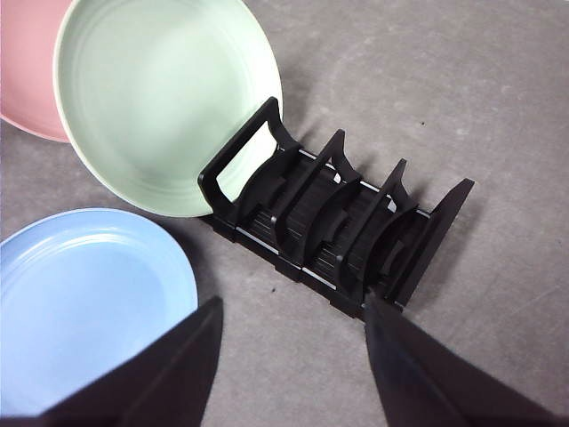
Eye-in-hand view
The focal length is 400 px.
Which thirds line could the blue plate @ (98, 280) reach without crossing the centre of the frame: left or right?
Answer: Left.
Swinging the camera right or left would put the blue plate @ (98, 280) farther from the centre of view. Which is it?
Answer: Right.
